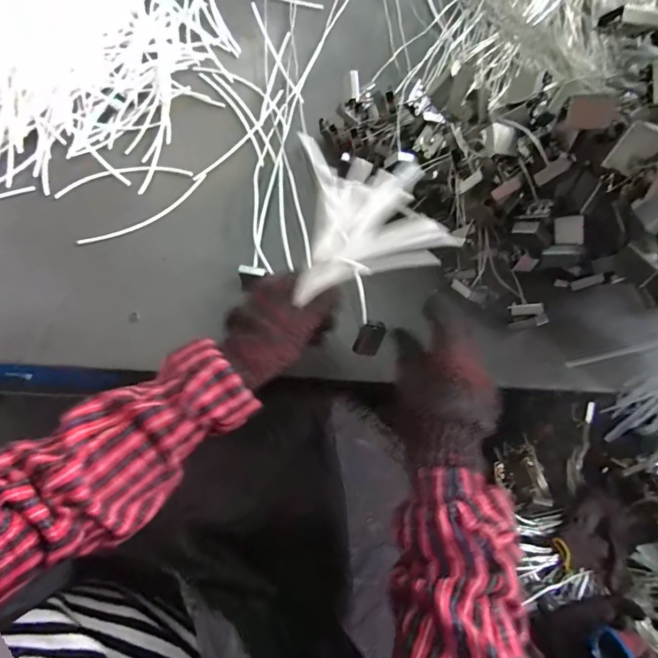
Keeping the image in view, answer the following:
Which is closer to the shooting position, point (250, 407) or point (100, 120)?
point (250, 407)

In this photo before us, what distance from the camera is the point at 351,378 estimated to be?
475 mm

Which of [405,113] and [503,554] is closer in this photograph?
[503,554]

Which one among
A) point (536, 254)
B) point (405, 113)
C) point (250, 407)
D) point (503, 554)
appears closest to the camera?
point (503, 554)

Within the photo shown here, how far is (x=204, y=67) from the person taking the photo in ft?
1.96

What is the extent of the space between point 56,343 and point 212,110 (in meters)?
0.38

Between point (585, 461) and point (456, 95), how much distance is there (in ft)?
2.10

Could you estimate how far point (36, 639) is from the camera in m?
0.22

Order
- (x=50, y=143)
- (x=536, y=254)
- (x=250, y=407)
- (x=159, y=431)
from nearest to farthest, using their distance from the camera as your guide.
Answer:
(x=159, y=431) → (x=250, y=407) → (x=536, y=254) → (x=50, y=143)

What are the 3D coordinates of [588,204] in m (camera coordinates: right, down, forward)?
(0.244, -0.117, 0.383)

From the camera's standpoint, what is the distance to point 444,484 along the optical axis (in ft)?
1.03

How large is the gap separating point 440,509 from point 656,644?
60.6 centimetres

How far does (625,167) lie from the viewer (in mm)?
301

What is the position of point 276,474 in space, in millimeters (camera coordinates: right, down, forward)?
(-56, 157, 441)

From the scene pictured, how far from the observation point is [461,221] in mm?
480

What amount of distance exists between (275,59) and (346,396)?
51.4 cm

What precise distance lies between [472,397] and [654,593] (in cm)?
63.4

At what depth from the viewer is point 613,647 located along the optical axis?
0.55m

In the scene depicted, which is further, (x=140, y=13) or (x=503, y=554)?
(x=140, y=13)

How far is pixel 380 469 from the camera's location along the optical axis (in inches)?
19.89

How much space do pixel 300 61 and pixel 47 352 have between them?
1.756 ft

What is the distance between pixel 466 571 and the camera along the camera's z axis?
285mm

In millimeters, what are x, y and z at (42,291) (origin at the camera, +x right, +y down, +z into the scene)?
(-356, -47, 506)
